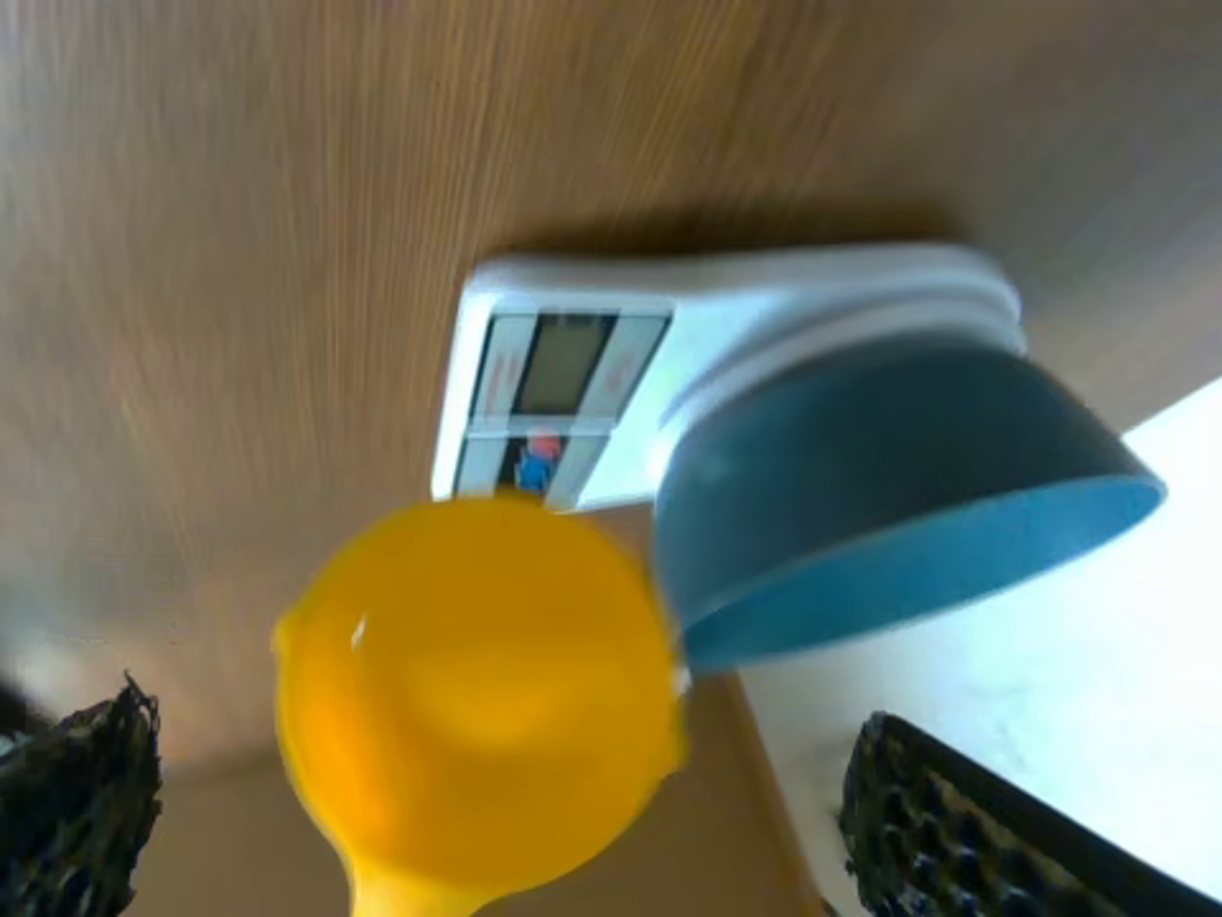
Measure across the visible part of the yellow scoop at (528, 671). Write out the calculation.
Physical size ≈ 6.6 cm
Edges: (293, 782), (657, 611)
Size in the image = √((657 - 293)² + (782 - 611)²) = 402 px
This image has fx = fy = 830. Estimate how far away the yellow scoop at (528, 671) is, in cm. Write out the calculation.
Depth = focal length × physical size / size in the image = 830 × 6.6 / 402 = 13.6 cm
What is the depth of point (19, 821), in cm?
6.9
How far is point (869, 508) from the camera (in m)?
0.22
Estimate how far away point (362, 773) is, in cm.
13.2
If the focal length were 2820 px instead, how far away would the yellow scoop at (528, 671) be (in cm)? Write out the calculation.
Depth = focal length × physical size / size in the image = 2820 × 6.6 / 402 = 46.3 cm
